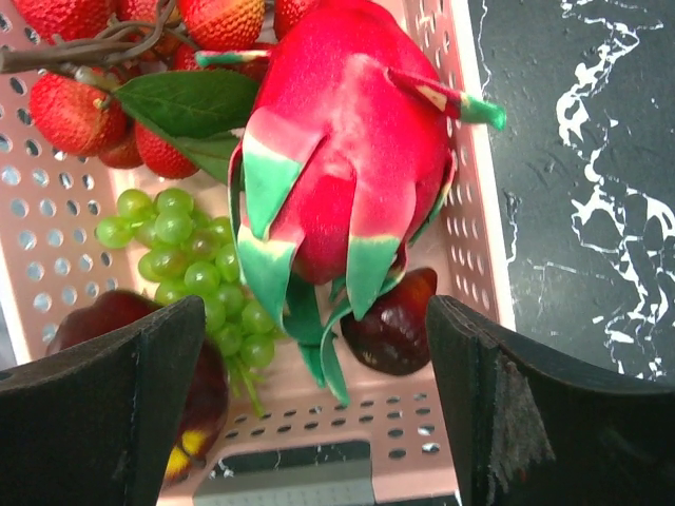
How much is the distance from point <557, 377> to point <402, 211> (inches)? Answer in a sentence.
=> The straight-line distance between point <557, 377> and point <402, 211> is 3.6 in.
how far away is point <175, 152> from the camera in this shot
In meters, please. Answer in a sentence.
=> The distance between the lens and point <175, 152> is 0.192 m.
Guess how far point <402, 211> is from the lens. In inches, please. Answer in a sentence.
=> The camera sees point <402, 211> at a depth of 6.0 in.
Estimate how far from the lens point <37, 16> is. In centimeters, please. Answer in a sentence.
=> From where the picture was taken, point <37, 16> is about 16.3 cm away.
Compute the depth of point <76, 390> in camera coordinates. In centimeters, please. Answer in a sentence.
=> The depth of point <76, 390> is 7.2 cm.
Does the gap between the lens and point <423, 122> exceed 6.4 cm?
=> Yes.
